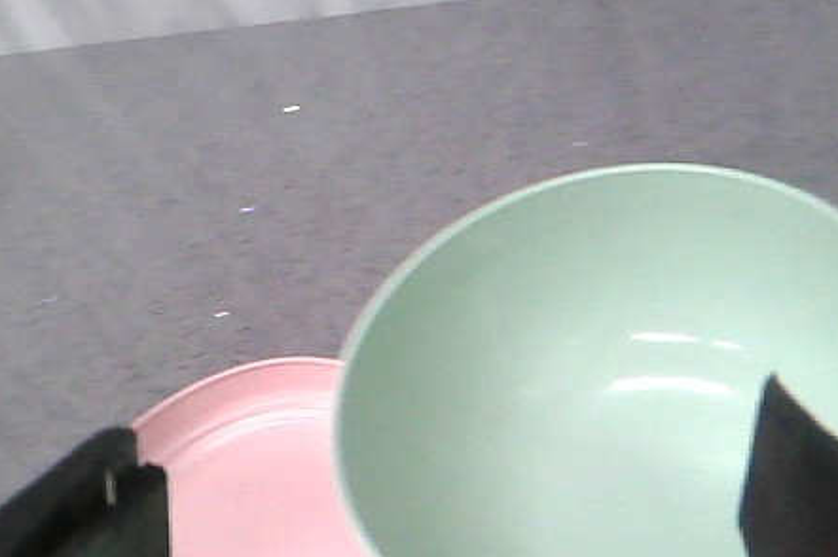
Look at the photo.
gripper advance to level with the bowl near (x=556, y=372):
26.0cm
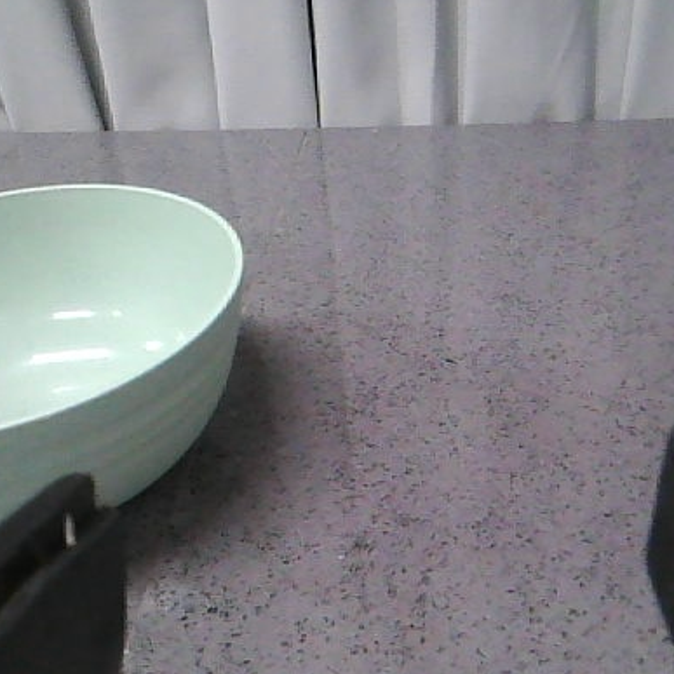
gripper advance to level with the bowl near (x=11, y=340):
30.9cm
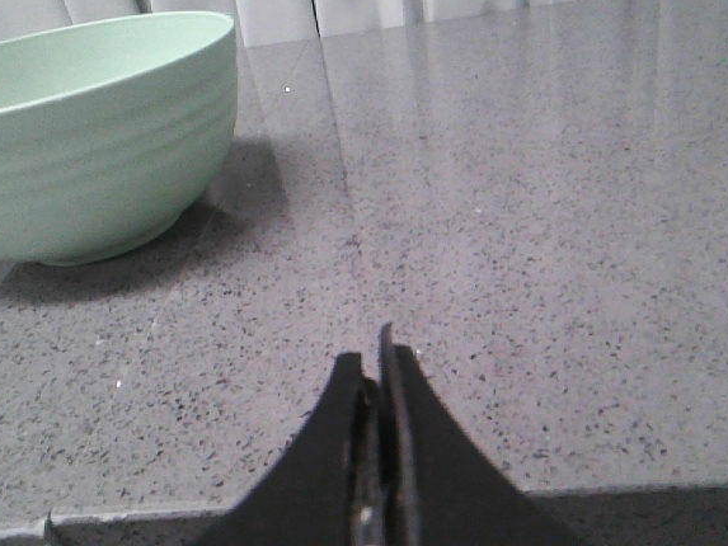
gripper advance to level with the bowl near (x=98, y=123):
15.5cm
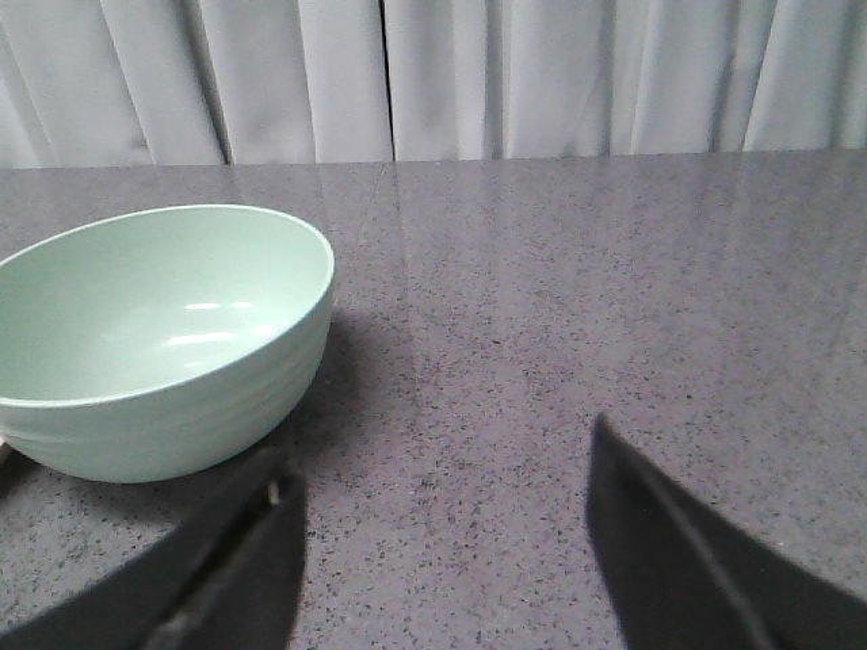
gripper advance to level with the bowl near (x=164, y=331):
31.2cm
